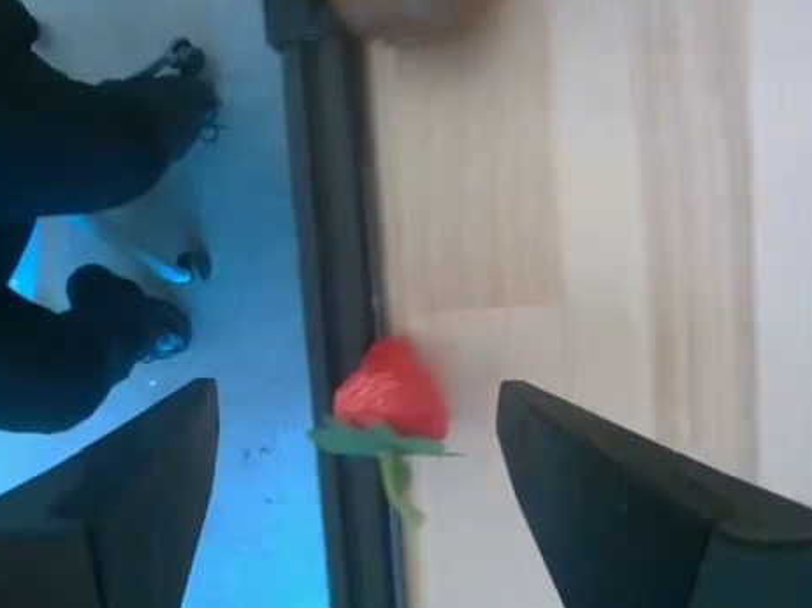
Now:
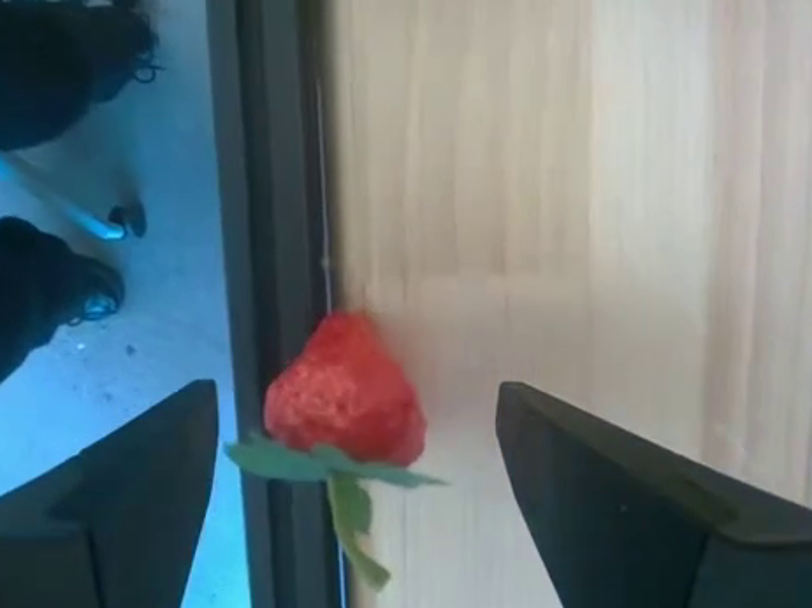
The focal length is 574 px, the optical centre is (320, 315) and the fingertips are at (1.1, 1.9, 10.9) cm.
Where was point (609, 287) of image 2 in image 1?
[579, 315]
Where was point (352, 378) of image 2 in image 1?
[396, 382]
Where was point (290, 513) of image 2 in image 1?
[354, 497]
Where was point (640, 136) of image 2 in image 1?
[594, 208]
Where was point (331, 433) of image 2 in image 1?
[381, 417]
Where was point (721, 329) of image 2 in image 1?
[664, 343]
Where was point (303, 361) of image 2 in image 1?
[360, 371]
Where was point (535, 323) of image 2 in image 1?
[527, 344]
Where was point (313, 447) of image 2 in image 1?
[369, 426]
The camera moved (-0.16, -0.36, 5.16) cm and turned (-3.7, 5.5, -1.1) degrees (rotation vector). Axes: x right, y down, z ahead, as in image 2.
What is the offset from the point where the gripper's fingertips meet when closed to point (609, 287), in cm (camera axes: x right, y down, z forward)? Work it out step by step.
In image 1: (579, 315)
Lens distortion: small
Without the rotation = (579, 315) rotated by (3.7, -5.5, 1.1) degrees = (516, 283)
Shift in x = 516 - 609 = -93 px
Pixels from centre = 516 - 320 = 196 px
Depth = (focal length × move right - pixels from centre × move ahead) / shift = (574 × (-0.16) - 196 × 5.16) / (-93) = (-91.84 - 1011.36) / (-93) = -1103.2 / (-93) = 11.9 cm
Right of the camera = (x - centre x) × depth / focal length = (609 - 320) × 11.9 / 574 = 6.0 cm
Down from the camera = (y - centre y) × depth / focal length = (287 - 315) × 11.9 / 574 = -0.6 cm
Offset = (right, down, depth) - fingertips = (6.0, -0.6, 11.9) - (1.1, 1.9, 10.9) = (4.9, -2.5, 1.0) cm
Between the fingers? no
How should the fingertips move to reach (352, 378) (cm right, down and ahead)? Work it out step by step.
In image 1: (396, 382)
Lens distortion: small
Without the rotation = (396, 382) rotated by (3.7, -5.5, 1.1) degrees = (339, 345)
Shift in y = 345 - 378 = -33 px
Pixels from centre = 345 - 315 = 30 px
Depth = (focal length × move down - pixels from centre × move ahead) / shift = (574 × (-0.36) - 30 × 5.16) / (-33) = (-206.64 - 154.8) / (-33) = -361.44 / (-33) = 11.0 cm
Right of the camera = (x - centre x) × depth / focal length = (352 - 320) × 11.0 / 574 = 0.6 cm
Down from the camera = (y - centre y) × depth / focal length = (378 - 315) × 11.0 / 574 = 1.2 cm
Offset = (right, down, depth) - fingertips = (0.6, 1.2, 11.0) - (1.1, 1.9, 10.9) = (-0.5, -0.7, 0.1) cm
Between the fingers? yes
